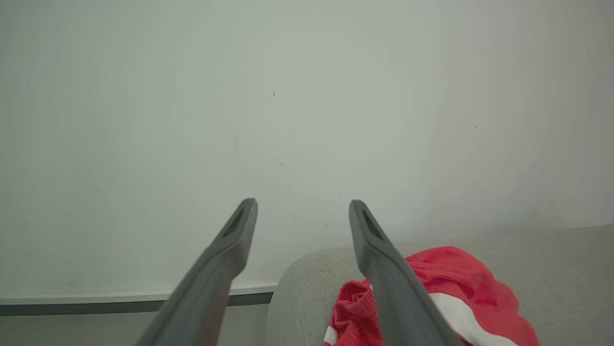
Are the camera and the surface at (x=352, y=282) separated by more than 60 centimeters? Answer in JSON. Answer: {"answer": false}
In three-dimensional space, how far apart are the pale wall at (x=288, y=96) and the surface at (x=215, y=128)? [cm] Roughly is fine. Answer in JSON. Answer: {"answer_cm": 18}
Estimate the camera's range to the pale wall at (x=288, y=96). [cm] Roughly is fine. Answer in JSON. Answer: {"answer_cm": 52}
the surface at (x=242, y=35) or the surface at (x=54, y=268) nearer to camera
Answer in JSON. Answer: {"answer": "surface at (x=242, y=35)"}
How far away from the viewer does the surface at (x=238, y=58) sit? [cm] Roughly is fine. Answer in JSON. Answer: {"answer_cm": 48}
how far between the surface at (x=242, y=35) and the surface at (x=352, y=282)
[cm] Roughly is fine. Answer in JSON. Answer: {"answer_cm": 50}
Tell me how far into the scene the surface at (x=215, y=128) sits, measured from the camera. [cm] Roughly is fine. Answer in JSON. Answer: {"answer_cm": 52}
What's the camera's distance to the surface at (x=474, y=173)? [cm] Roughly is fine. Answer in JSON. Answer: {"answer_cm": 67}
